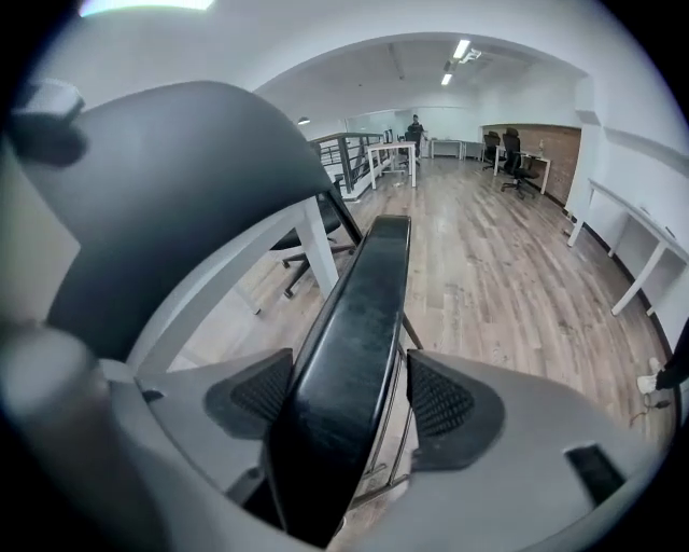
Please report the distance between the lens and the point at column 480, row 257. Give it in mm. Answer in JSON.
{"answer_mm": 1060}
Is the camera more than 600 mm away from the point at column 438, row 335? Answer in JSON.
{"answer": true}
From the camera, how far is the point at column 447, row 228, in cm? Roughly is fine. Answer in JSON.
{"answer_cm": 143}
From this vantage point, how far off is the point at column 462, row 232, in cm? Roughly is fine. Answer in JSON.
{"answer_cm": 133}
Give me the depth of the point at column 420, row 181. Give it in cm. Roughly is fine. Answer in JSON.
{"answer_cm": 277}
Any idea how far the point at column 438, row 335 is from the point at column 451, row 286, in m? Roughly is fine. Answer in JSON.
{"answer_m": 0.37}
